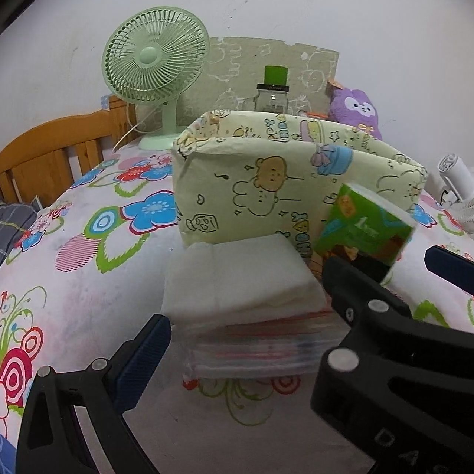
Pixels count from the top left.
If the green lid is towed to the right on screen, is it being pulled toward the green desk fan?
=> no
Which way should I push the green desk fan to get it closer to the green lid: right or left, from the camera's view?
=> right
